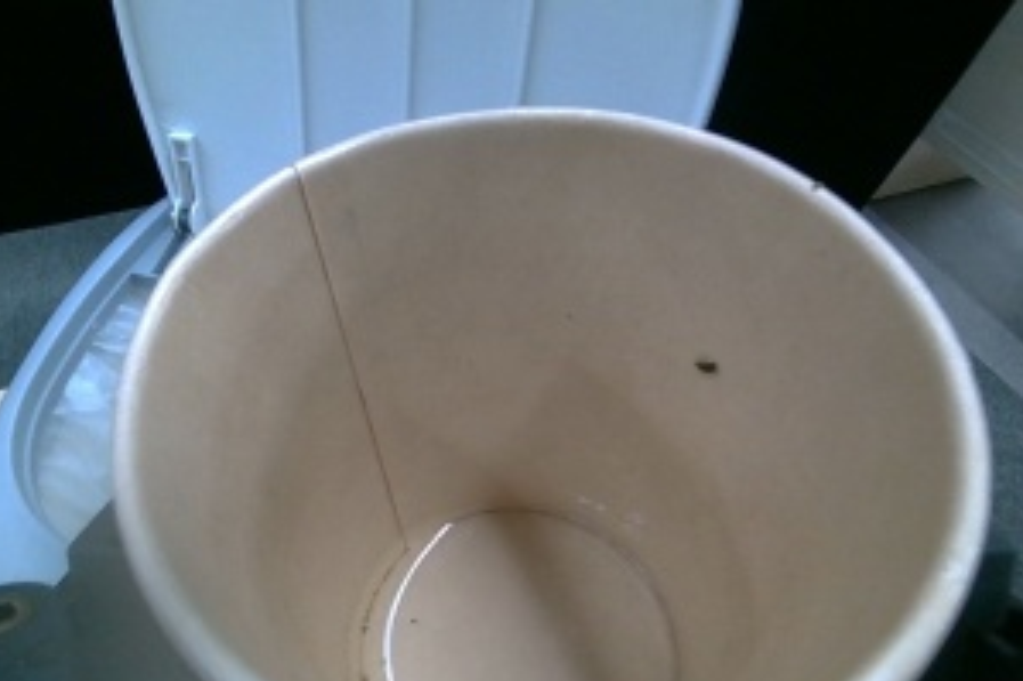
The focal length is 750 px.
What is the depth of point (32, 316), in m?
1.448
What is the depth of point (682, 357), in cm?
10.8
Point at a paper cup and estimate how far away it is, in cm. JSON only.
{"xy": [552, 446], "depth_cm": 15.1}
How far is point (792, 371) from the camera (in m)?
0.089
